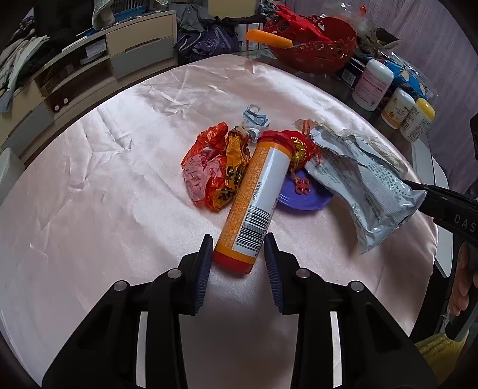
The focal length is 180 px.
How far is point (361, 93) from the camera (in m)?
0.260
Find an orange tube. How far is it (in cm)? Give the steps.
Location: (256, 197)
Endpoints: (236, 193), (274, 208)
Apparent span = √((274 - 236)² + (208 - 193)²) = 41 px
Physical span ≈ 2.6 cm
Depth = focal length · physical span / apparent span = 180 · 2.6 / 41 = 11.4 cm
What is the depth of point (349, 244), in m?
0.139
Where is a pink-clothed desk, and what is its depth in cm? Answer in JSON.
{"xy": [105, 194], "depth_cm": 14.0}
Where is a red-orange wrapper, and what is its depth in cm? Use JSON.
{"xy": [215, 168], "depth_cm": 12.6}
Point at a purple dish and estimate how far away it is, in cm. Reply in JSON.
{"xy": [302, 199], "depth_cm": 15.3}
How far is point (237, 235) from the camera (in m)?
0.108
